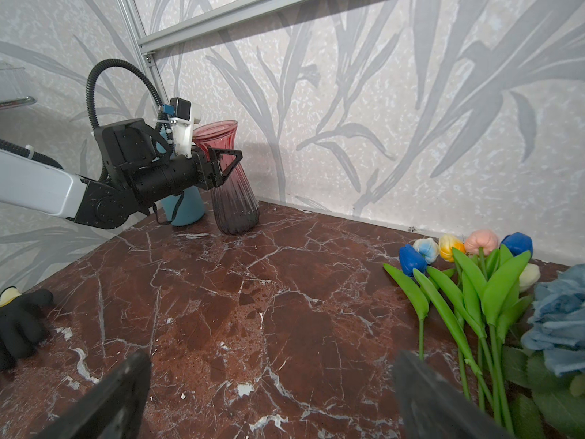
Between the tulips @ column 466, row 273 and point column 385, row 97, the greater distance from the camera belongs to point column 385, row 97.
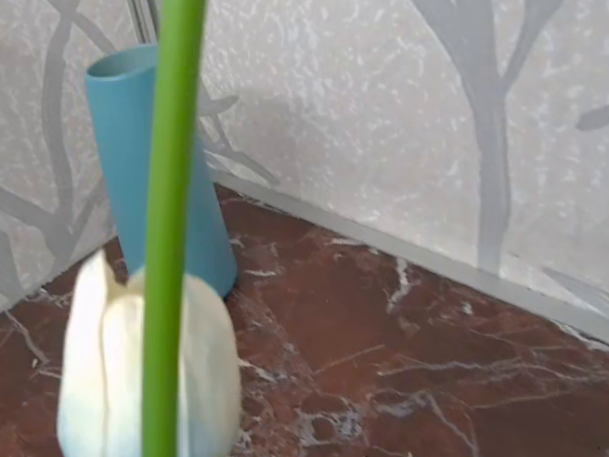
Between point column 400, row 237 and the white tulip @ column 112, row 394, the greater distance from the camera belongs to point column 400, row 237.
